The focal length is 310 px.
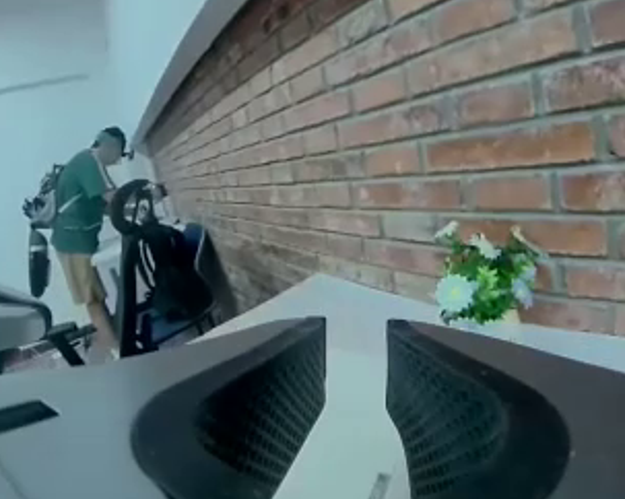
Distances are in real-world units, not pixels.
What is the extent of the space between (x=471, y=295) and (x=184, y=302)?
146.1 centimetres

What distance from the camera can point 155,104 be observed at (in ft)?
4.219

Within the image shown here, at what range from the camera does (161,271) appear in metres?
1.561

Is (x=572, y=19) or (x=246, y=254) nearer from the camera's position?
(x=572, y=19)

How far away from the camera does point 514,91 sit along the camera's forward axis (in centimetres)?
28.4

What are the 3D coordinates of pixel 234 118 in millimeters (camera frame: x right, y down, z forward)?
(-250, -387, 896)

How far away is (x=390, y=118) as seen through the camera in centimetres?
44.7

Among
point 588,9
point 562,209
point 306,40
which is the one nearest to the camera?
point 588,9

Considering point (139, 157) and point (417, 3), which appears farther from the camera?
point (139, 157)

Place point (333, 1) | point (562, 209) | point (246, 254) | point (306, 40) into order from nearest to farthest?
1. point (562, 209)
2. point (333, 1)
3. point (306, 40)
4. point (246, 254)

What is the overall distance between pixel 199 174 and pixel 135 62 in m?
0.647

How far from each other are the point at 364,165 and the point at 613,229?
0.399 meters

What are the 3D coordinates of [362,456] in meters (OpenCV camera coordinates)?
(0.049, 0.244, 0.350)

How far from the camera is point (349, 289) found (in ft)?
2.305

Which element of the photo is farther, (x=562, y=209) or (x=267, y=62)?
(x=267, y=62)

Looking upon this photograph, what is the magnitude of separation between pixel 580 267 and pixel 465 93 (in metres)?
0.270

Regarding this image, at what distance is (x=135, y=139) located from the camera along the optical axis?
209.3cm

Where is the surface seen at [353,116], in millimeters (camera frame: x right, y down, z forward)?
(69, -231, 509)

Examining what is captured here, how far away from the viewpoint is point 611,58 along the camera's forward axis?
0.185m

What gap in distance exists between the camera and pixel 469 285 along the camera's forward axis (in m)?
0.295

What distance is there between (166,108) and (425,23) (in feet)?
5.313

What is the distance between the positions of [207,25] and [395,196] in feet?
2.035

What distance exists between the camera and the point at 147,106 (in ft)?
4.208
